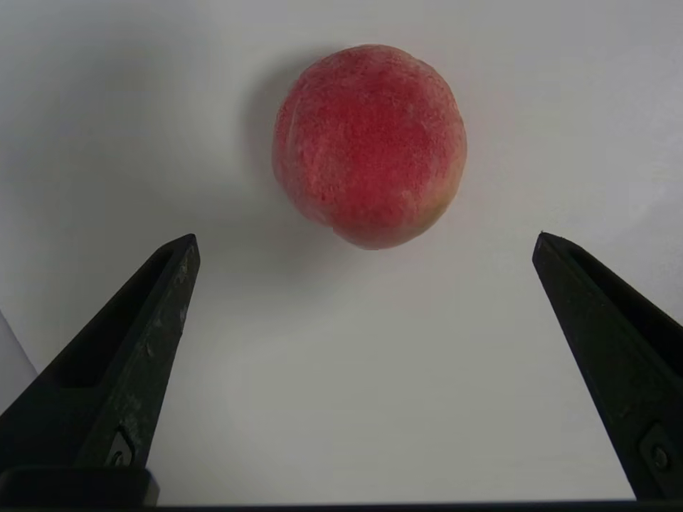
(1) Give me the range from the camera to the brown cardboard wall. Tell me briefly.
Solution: I don't see a brown cardboard wall.
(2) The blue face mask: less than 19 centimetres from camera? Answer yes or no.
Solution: I don't see any blue face mask in this image.
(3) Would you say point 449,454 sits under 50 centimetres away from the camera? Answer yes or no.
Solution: yes
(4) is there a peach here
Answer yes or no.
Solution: yes
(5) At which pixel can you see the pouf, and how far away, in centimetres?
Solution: I don't see any pouf in this image.
